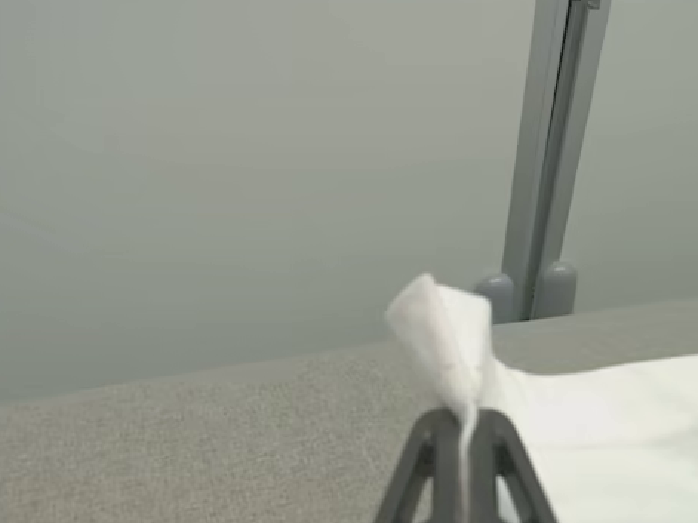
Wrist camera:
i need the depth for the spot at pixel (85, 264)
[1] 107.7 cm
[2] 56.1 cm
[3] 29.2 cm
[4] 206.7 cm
2
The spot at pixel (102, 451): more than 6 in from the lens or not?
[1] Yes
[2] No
1
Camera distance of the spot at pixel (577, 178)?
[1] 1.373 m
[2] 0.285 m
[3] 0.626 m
3
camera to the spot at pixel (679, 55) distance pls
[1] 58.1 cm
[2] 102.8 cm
1
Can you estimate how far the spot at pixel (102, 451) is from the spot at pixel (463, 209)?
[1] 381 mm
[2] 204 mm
1
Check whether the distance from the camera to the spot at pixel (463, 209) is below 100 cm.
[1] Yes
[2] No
1
